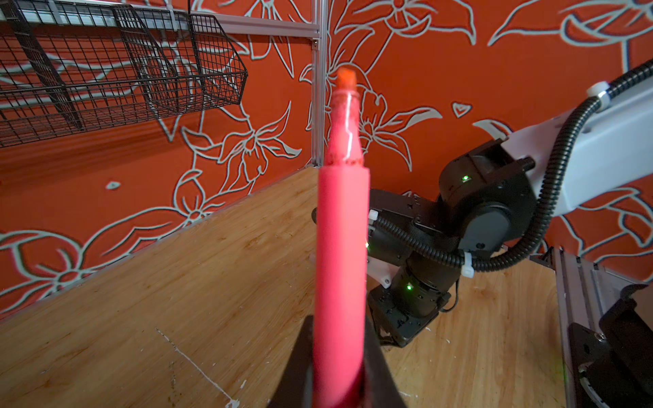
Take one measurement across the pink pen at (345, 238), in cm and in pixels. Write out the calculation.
Real size: about 1.4 cm
Edges: (317, 237), (366, 239)
Size in pixels = sqrt((366 - 317)^2 + (239 - 237)^2) = 49 px
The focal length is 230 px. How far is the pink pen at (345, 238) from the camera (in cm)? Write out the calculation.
Distance = focal length * real size / size in pixels = 230 * 1.4 / 49 = 6.6 cm
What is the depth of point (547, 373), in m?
0.332
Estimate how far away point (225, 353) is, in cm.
33.6
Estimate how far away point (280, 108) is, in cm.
69.0
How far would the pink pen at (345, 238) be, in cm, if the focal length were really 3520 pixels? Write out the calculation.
Distance = focal length * real size / size in pixels = 3520 * 1.4 / 49 = 100.6 cm
